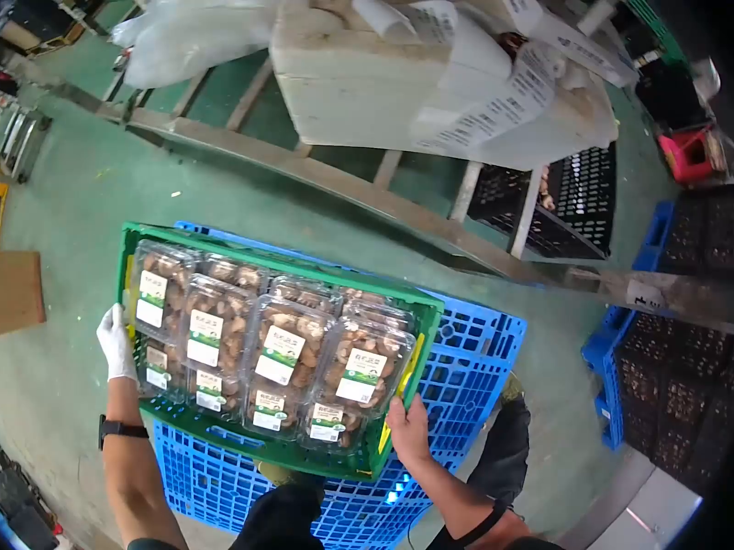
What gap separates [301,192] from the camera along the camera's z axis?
0.733 metres

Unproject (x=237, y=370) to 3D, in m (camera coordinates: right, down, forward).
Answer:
(-0.218, 0.166, 0.429)

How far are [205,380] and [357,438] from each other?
0.331 m

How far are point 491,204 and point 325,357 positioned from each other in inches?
24.29

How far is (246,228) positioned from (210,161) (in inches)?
9.84

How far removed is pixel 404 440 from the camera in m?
0.400

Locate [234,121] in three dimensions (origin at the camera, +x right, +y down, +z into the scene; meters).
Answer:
(-0.230, -0.274, 0.405)

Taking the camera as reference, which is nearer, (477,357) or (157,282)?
(157,282)

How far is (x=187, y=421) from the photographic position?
450mm

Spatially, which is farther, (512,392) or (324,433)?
(512,392)

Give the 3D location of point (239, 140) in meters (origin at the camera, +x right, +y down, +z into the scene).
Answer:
(-0.218, -0.235, 0.413)

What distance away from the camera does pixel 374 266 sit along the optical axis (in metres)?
0.797

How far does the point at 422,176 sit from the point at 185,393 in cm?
82.0

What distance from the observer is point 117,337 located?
33.5cm

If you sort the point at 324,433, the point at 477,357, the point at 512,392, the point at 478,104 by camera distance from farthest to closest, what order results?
the point at 512,392 > the point at 477,357 > the point at 324,433 > the point at 478,104

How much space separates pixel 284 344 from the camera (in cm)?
40.4

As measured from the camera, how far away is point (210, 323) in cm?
39.2

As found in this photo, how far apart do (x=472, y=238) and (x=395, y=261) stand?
33.5 centimetres

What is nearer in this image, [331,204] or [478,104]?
[478,104]

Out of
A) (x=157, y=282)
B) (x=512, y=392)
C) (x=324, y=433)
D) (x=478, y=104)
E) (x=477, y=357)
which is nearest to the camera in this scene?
(x=478, y=104)

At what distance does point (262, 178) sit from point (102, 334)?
0.577 meters

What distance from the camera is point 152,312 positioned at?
377mm

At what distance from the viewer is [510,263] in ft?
1.586
